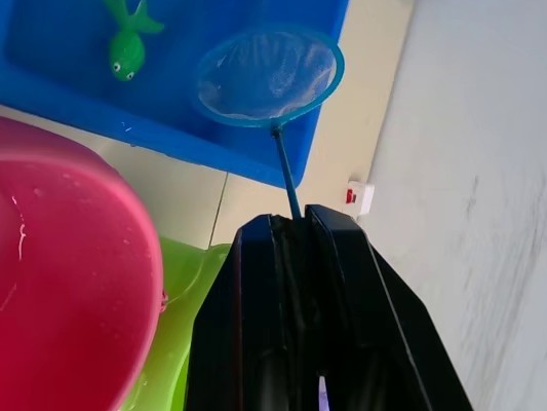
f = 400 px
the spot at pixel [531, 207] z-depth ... 60.2 cm
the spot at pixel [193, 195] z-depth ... 29.1 cm
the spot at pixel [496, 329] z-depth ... 61.3 cm
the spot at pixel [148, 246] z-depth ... 13.7 cm
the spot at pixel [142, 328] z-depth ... 14.9 cm
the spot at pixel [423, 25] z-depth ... 65.4 cm
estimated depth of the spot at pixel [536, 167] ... 60.0 cm
